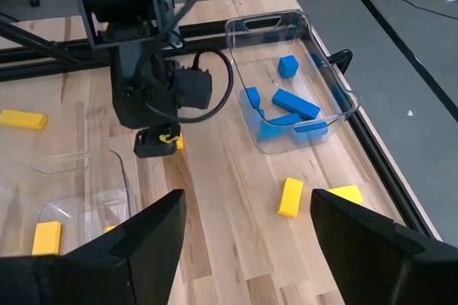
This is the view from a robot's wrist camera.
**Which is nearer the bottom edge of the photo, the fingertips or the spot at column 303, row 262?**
The spot at column 303, row 262 is closer to the bottom edge than the fingertips.

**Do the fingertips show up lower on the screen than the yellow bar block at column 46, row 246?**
No.

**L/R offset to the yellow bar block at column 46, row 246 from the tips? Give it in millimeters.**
The lateral move that lines the hand up with the yellow bar block at column 46, row 246 is 265 millimetres to the left.

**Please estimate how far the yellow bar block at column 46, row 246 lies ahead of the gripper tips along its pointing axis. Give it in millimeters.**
The yellow bar block at column 46, row 246 lies ahead of the gripper tips, along the gripper axis, by 218 millimetres.

